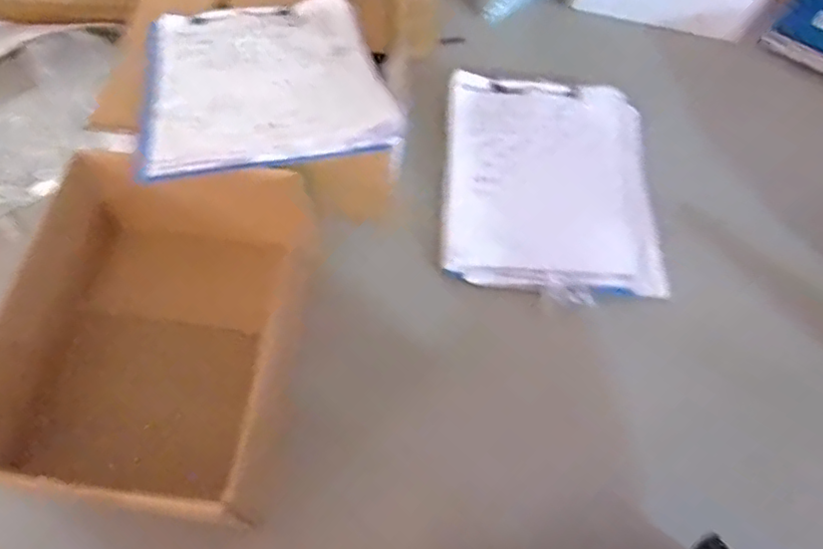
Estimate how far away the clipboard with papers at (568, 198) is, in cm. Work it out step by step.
Opposite edges: (441, 213), (654, 215)
Real size ≈ 25.7 cm
Apparent size = sqrt((654 - 441)^2 + (215 - 213)^2) = 213 px
Focal length ≈ 590 px
Depth = focal length * real size / apparent size = 590 * 25.7 / 213 = 71.2 cm
